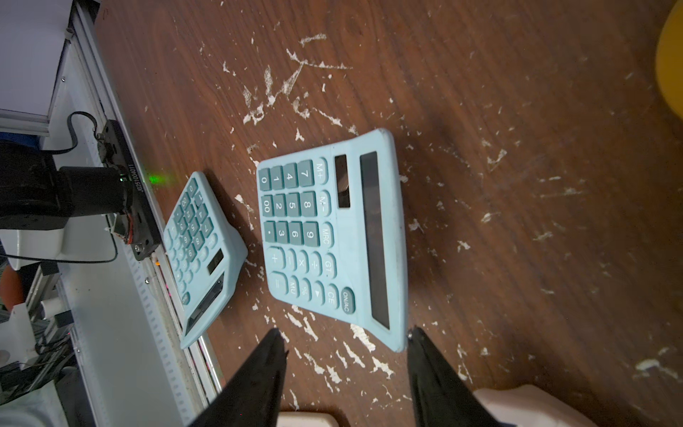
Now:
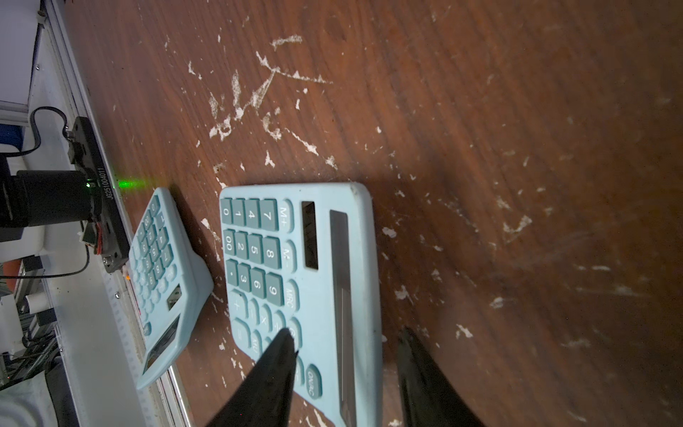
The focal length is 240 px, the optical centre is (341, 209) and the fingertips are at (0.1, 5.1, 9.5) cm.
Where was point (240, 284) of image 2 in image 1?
[278, 239]
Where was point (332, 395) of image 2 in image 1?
[364, 306]
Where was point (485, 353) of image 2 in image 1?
[480, 259]
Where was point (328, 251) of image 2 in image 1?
[359, 189]
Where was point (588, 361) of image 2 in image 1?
[552, 247]
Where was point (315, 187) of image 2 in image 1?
[347, 142]
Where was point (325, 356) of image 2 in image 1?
[357, 275]
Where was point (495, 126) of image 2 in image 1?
[477, 88]
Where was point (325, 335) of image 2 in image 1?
[357, 259]
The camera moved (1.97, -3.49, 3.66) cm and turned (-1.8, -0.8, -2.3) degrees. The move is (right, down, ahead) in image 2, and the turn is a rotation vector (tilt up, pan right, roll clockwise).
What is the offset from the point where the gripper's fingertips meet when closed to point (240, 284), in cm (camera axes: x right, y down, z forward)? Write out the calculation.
Same point in image 1: (278, 239)
Lens distortion: small
Corrected for the turn = (278, 239) rotated by (1.8, 0.8, 2.3) degrees = (281, 229)
Shift in y = 229 - 284 = -55 px
Pixels from centre = 229 - 209 = 20 px
Depth = (focal length * move down - pixels from centre * move ahead) / shift = (240 * (-3.49) - 20 * 3.66) / (-55) = (-837.6 - 73.2) / (-55) = -910.8 / (-55) = 16.6 cm
Right of the camera ~ -7.0 cm
Down from the camera ~ 4.9 cm
Offset = (right, down, depth) - fingertips = (-7.0, 4.9, 16.6) - (0.1, 5.1, 9.5) = (-7.1, -0.2, 7.1) cm
Would the fingertips close on that exact spot? no
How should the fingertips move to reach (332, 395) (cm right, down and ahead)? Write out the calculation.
Same point in image 1: (364, 306)
Lens distortion: small
Corrected for the turn = (364, 306) rotated by (1.8, 0.8, 2.3) degrees = (363, 298)
Shift in y = 298 - 395 = -97 px
Pixels from centre = 298 - 209 = 89 px
Depth = (focal length * move down - pixels from centre * move ahead) / shift = (240 * (-3.49) - 89 * 3.66) / (-97) = (-837.6 - 325.74) / (-97) = -1163.34 / (-97) = 12.0 cm
Right of the camera ~ -0.5 cm
Down from the camera ~ 8.7 cm
Offset = (right, down, depth) - fingertips = (-0.5, 8.7, 12.0) - (0.1, 5.1, 9.5) = (-0.6, 3.6, 2.5) cm
Would the fingertips close on that exact spot? no
